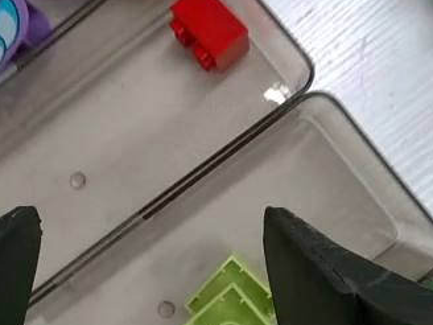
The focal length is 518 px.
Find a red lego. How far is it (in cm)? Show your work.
Position in the image: (208, 27)
Endpoints: (189, 48), (229, 10)
Size in the image = √((229 - 189)² + (48 - 10)²) = 55 px
Actual size ≈ 2.5 cm
Depth = focal length × actual size / size in the image = 518 × 2.5 / 55 = 23.5 cm
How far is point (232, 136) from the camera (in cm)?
25.3
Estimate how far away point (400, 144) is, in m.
0.241
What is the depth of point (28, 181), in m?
0.269
